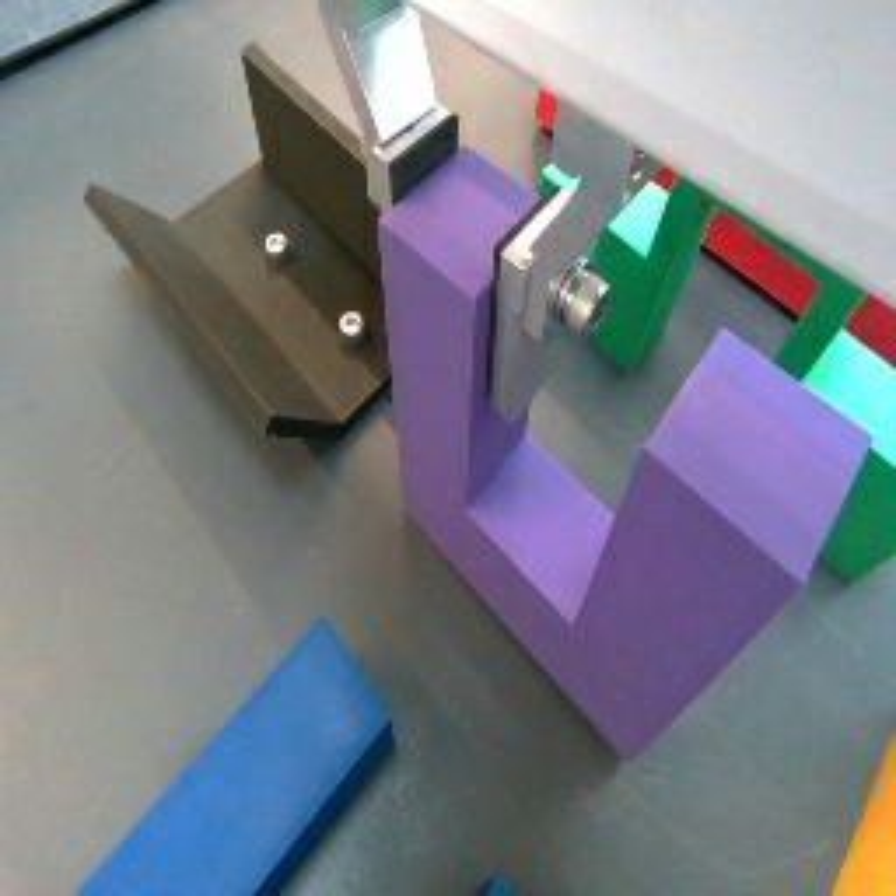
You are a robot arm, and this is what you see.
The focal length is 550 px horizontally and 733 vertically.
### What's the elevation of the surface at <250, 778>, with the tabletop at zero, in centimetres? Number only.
3.0

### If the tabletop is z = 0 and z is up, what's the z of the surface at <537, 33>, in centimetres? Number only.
14.7

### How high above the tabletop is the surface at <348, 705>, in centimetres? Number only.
3.0

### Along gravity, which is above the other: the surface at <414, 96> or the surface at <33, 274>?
surface at <414, 96>

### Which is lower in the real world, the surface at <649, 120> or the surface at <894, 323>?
surface at <894, 323>

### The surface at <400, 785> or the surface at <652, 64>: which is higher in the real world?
surface at <652, 64>

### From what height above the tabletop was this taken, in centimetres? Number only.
18.4

